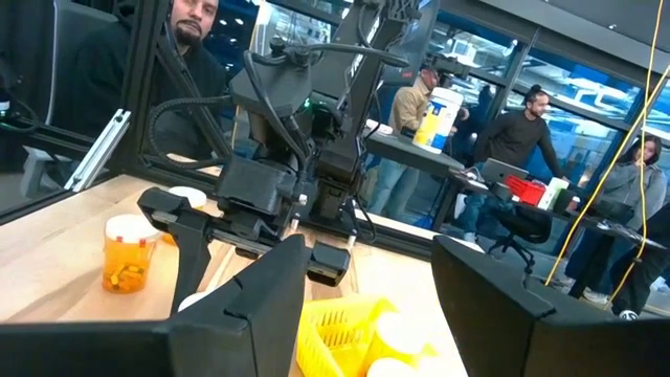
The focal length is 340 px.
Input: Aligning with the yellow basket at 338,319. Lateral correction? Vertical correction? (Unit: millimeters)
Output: 14 mm to the left, then 184 mm down
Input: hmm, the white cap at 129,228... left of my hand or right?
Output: Left
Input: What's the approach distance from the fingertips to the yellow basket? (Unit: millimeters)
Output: 173 mm
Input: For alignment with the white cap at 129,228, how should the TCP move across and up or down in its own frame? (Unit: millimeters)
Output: 211 mm to the left, then 92 mm down
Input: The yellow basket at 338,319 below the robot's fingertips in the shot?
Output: Yes
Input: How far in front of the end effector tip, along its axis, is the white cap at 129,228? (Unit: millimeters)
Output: 188 mm
